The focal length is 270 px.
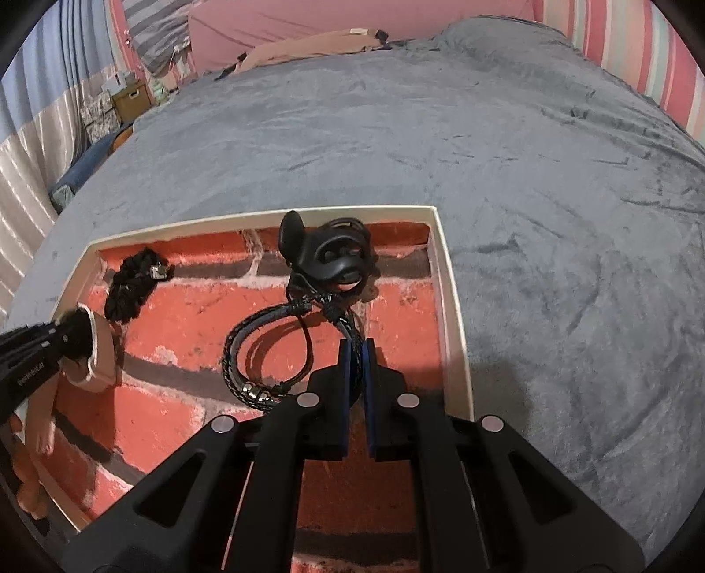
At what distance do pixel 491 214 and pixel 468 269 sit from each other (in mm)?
65

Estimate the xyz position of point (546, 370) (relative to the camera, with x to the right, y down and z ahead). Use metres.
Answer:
(0.109, 0.051, 0.119)

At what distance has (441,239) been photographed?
5.32 inches

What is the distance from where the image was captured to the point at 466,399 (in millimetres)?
90

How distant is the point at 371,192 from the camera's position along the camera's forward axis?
0.216 m

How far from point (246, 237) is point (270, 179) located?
3.83 inches

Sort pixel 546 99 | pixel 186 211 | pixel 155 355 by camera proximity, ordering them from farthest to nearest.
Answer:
pixel 546 99
pixel 186 211
pixel 155 355

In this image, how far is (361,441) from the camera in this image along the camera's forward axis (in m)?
0.111

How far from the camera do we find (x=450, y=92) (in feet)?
1.302

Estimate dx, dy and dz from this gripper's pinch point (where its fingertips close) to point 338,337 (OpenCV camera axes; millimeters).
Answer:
(-9, -6, 15)

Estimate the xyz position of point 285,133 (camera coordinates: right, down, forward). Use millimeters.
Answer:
(-88, -193, 313)

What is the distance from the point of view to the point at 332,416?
71 millimetres

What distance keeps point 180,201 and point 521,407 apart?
1.154 feet

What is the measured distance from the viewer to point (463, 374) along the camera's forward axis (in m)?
0.097

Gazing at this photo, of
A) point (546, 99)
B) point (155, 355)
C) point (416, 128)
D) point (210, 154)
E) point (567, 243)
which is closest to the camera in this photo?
point (155, 355)

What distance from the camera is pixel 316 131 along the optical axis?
304mm

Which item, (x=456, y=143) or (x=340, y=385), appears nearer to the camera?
(x=340, y=385)

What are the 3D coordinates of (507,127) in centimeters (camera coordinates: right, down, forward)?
(22.1, -21.9, 29.8)

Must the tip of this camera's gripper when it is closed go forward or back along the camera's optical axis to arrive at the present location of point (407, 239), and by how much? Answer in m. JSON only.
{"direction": "forward", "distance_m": 0.040}

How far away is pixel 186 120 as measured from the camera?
47.9cm

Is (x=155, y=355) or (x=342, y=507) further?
(x=155, y=355)

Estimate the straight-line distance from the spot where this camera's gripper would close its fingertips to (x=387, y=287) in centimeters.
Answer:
4.9

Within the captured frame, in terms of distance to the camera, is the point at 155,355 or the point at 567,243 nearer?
the point at 155,355

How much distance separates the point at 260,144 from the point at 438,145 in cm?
21.6

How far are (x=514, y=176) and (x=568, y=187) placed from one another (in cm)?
6.9

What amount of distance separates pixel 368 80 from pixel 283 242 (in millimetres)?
520

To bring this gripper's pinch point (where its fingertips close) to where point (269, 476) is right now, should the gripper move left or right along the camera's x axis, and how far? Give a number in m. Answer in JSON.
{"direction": "left", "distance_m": 0.019}
